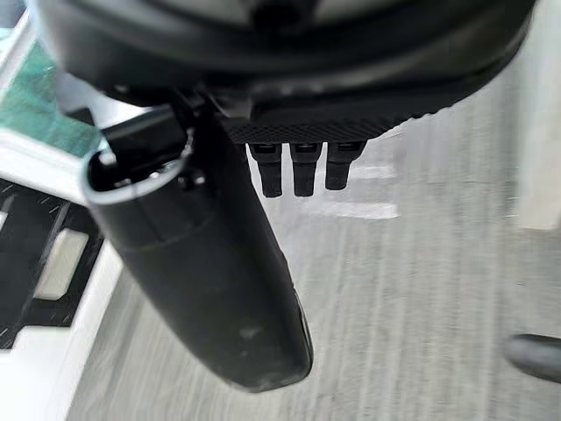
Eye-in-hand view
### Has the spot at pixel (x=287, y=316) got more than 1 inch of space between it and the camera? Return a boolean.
True

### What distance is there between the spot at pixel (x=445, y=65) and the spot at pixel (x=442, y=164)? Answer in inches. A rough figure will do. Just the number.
29

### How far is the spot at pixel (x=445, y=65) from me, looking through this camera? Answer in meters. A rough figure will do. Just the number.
0.05

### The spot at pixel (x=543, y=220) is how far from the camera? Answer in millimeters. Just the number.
488

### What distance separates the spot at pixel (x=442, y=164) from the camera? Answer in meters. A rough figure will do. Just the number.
0.67

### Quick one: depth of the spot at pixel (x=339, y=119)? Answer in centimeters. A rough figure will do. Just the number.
6

